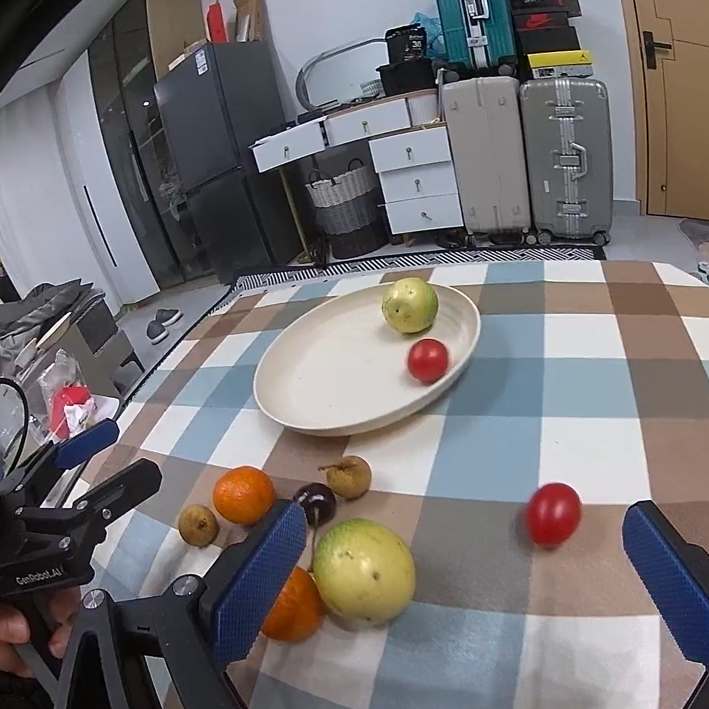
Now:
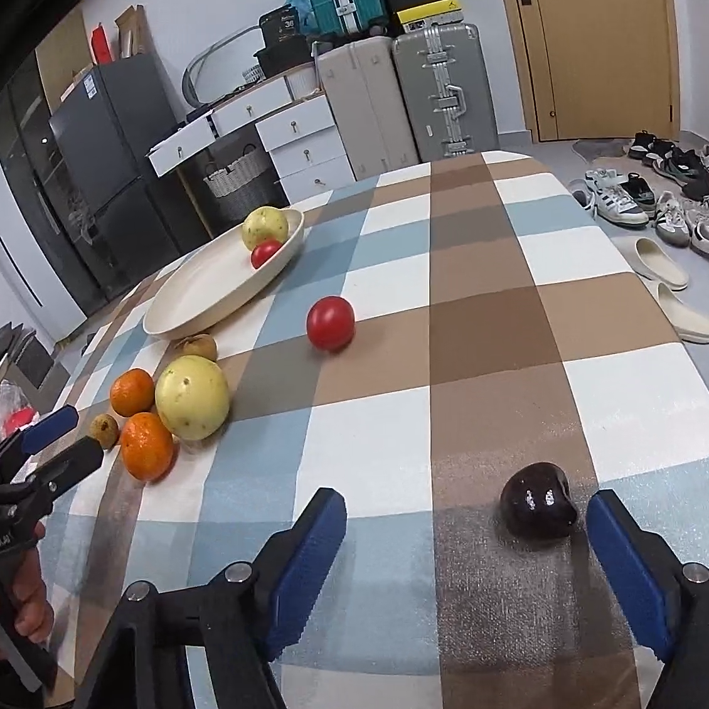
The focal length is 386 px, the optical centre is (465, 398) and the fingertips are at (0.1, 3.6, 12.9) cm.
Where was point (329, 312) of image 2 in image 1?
[559, 506]
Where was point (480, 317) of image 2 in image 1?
[704, 537]
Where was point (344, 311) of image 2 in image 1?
[573, 506]
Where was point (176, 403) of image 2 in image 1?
[359, 600]
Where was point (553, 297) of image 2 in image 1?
out of view
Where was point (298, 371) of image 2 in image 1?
[500, 556]
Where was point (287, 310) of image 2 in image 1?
[465, 449]
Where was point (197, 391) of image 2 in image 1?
[389, 589]
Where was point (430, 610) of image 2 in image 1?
out of view
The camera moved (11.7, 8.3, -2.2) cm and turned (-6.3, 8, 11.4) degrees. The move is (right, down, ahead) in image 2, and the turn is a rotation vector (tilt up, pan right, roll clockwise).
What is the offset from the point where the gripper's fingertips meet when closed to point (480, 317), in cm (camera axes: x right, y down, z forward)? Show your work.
Same point in image 1: (704, 537)
Lens distortion: too large to triangulate
Depth by eye ≈ 23.7 cm
Right of the camera = (x − centre x) × depth / focal length = (480 − 465) × 23.7 / 386 = 0.9 cm
Down from the camera = (y − centre y) × depth / focal length = (317 − 398) × 23.7 / 386 = -5.0 cm
Offset = (right, down, depth) − fingertips = (0.9, -5.0, 23.7) − (0.1, 3.6, 12.9) = (0.8, -8.6, 10.8) cm
Would the fingertips close on that exact spot? no
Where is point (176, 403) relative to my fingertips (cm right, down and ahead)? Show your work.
Same point in image 1: (359, 600)
Lens distortion: too large to triangulate
Depth by eye ≈ 18.2 cm
Right of the camera ≈ -17.2 cm
Down from the camera ≈ 0.3 cm
Offset = (right, down, depth) − fingertips = (-17.2, 0.3, 18.2) − (0.1, 3.6, 12.9) = (-17.3, -3.3, 5.3) cm
Would the fingertips close on that exact spot? no
